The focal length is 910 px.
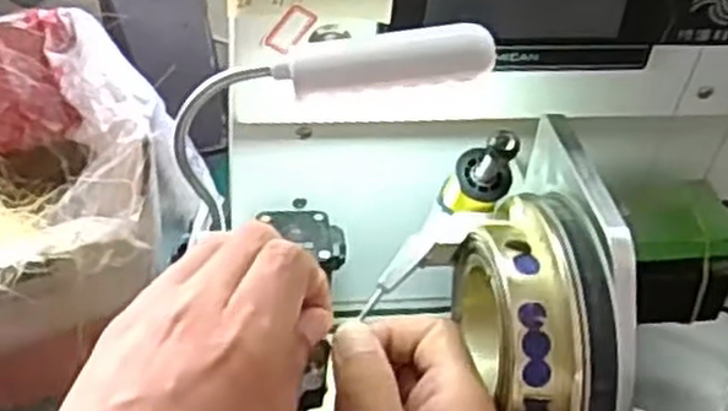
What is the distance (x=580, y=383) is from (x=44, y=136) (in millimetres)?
368

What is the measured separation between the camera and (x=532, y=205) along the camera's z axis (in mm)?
407

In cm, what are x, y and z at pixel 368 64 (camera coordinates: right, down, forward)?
(0.1, -5.7, 35.9)

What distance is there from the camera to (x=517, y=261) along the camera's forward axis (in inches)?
15.17

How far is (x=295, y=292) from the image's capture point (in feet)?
1.19

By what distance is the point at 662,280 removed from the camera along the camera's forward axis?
511 mm

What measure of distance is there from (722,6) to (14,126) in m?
0.41

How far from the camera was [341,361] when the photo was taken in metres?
0.40

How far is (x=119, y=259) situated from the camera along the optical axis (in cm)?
47.2

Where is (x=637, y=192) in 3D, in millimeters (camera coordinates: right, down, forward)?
(146, -8, 492)

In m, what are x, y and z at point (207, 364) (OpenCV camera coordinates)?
(-0.057, 0.057, 0.333)

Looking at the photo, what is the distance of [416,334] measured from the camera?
411mm

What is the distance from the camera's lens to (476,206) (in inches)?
16.74

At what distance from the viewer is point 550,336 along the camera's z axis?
0.38 metres
